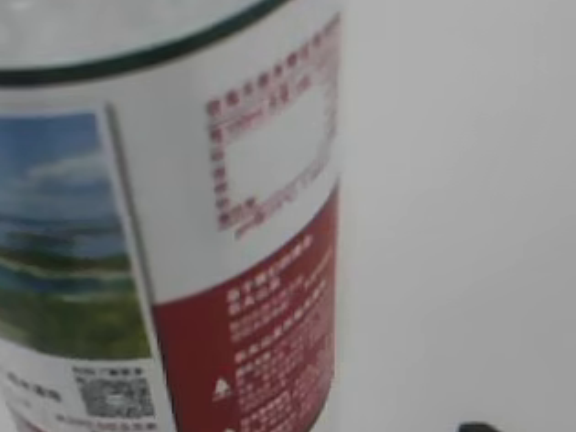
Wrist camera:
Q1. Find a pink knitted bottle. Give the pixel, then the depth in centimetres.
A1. I don't see the pink knitted bottle anywhere in the frame.

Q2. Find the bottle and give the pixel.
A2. x=96, y=176

